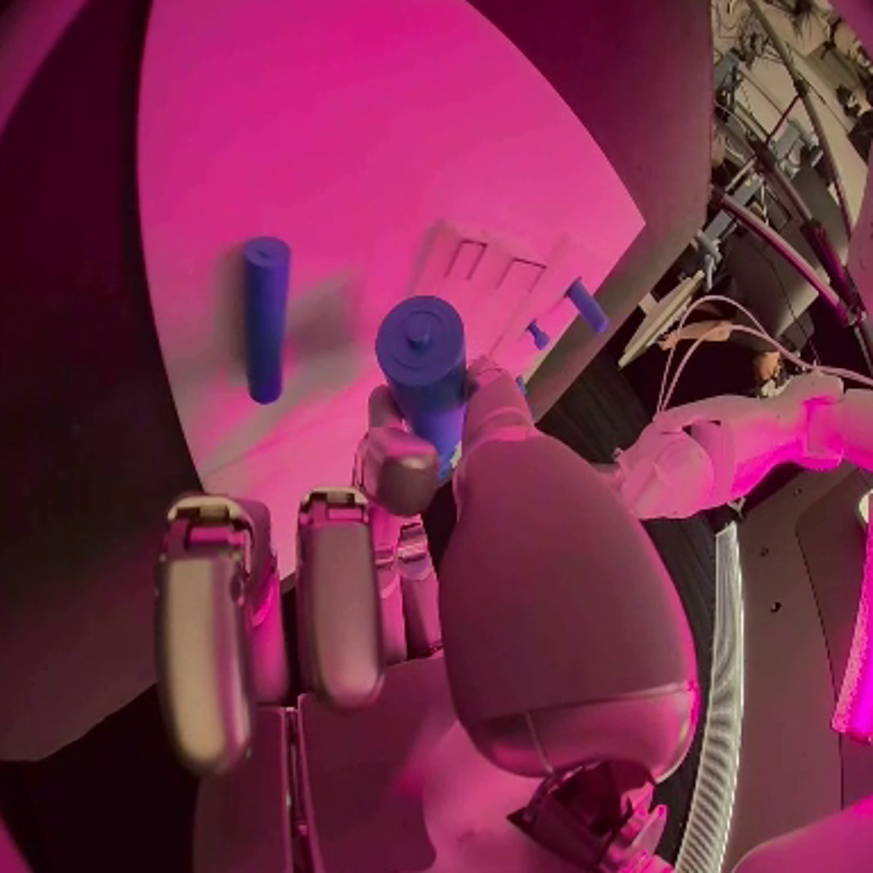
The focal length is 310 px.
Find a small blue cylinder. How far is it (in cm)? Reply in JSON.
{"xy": [267, 260], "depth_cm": 6.8}
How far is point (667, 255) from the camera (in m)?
0.415
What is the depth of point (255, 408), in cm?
11.9
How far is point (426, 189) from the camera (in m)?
0.098
